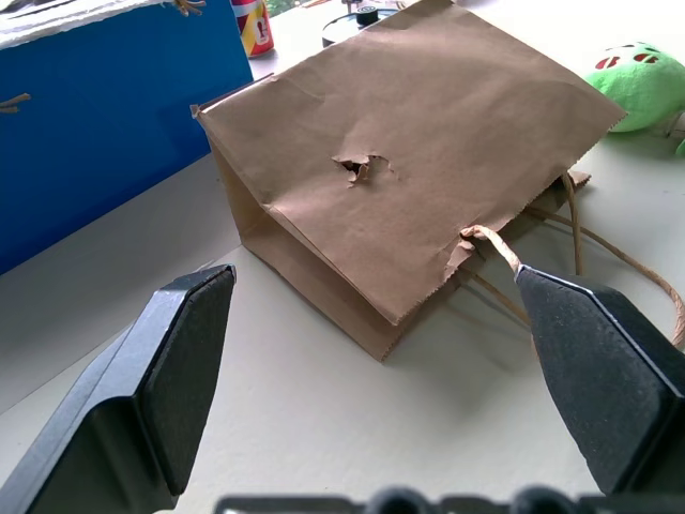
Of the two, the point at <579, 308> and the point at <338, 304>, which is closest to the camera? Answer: point at <579, 308>
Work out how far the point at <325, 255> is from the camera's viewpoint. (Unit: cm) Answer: 19.6
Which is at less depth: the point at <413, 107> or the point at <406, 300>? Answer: point at <406, 300>
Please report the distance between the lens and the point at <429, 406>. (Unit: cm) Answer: 19.5
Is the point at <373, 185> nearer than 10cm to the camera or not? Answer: no
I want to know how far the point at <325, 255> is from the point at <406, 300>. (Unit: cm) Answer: 4.2
